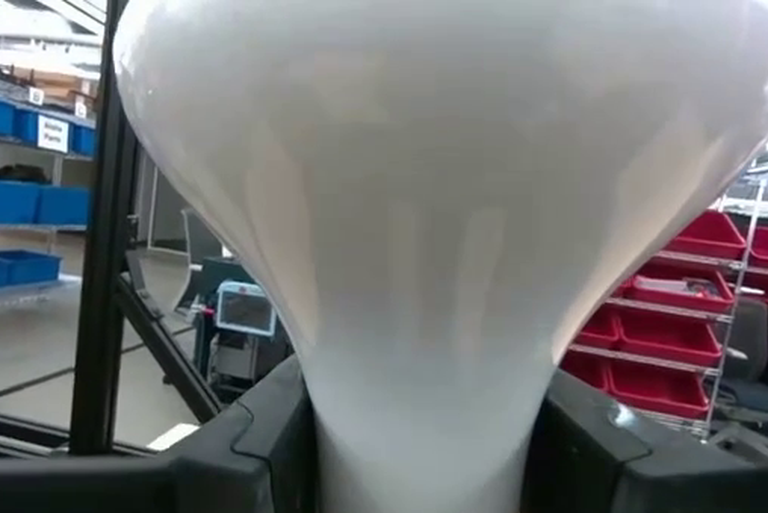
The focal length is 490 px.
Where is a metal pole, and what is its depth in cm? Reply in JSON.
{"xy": [115, 182], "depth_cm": 48.3}
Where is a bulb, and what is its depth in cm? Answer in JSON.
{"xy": [439, 156], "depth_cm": 5.1}
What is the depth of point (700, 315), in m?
2.882
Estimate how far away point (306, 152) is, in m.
0.053
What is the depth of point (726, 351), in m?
2.953
